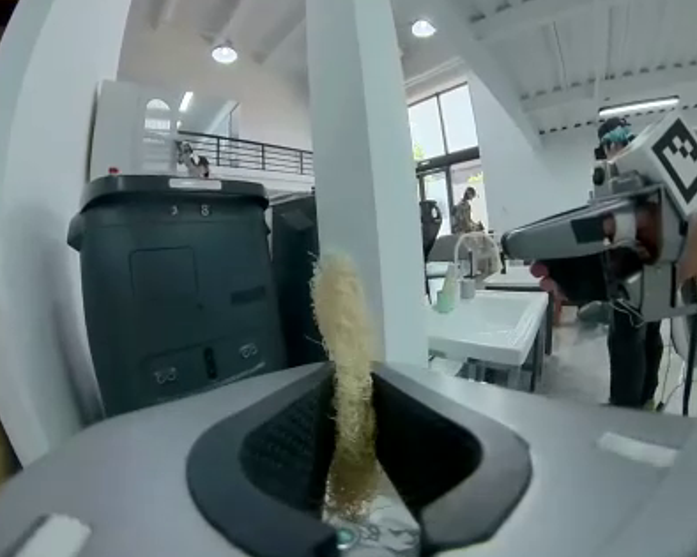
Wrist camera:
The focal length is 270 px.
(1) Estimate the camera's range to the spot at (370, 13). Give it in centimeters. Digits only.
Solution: 58.9
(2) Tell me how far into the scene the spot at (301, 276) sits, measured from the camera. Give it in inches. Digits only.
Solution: 43.1
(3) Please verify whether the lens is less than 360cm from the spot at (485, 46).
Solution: yes
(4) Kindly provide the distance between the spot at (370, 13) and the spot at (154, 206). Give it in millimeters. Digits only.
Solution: 853
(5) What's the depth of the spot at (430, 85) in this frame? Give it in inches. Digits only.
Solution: 191.9
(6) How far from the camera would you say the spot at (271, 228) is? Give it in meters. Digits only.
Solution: 1.181
